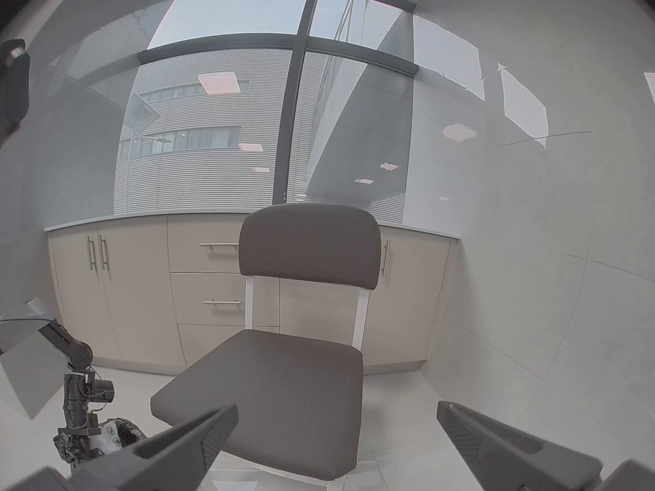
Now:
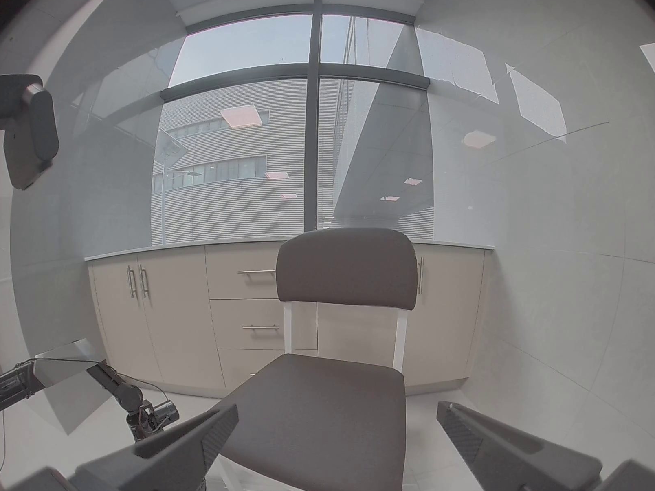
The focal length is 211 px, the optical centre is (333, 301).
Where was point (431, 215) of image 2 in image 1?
[402, 201]
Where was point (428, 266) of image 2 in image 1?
[393, 249]
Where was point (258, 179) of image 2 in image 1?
[230, 150]
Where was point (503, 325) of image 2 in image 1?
[463, 312]
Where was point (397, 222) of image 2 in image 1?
[369, 205]
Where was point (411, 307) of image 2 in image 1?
[372, 287]
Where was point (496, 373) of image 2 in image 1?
[454, 358]
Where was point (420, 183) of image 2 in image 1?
[396, 168]
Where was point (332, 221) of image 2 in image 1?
[303, 199]
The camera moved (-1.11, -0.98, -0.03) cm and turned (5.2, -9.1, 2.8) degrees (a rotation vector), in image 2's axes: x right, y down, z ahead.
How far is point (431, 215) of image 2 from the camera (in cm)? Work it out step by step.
In image 1: (402, 201)
Lens distortion: too large to triangulate
Depth by eye ≈ 130.9 cm
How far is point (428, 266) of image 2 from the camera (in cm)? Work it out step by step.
In image 1: (393, 249)
Lens distortion: small
Corrected for the turn = (393, 249) rotated by (-5.2, 9.1, -2.8) degrees = (427, 263)
Disparity in y = 263 - 266 = -3 px, too small to triangulate
Depth by eye ≈ 80.9 cm
